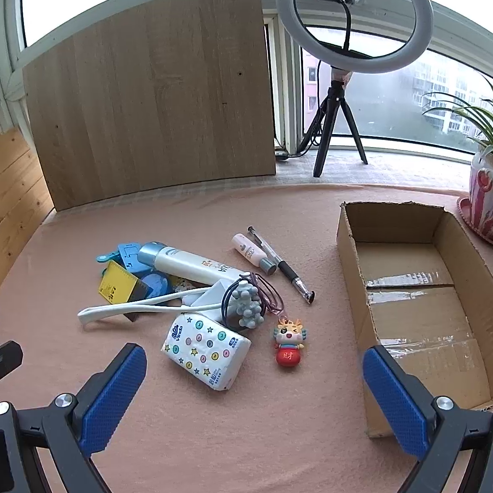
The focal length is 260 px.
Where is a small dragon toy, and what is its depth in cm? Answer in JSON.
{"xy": [288, 335], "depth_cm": 24.1}
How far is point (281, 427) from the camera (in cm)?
20.0
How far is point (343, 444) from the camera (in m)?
0.18
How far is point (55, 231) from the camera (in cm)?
45.1
